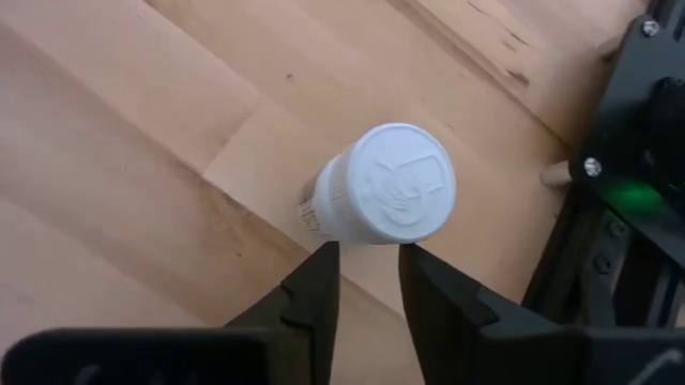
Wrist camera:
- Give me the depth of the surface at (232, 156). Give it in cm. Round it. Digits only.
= 15
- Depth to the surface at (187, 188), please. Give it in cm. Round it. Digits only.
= 14
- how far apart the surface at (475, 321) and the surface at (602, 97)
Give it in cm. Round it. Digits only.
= 19
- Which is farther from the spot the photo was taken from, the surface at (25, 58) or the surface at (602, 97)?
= surface at (602, 97)
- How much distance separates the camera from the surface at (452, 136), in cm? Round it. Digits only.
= 18
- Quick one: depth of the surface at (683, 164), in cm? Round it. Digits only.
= 18
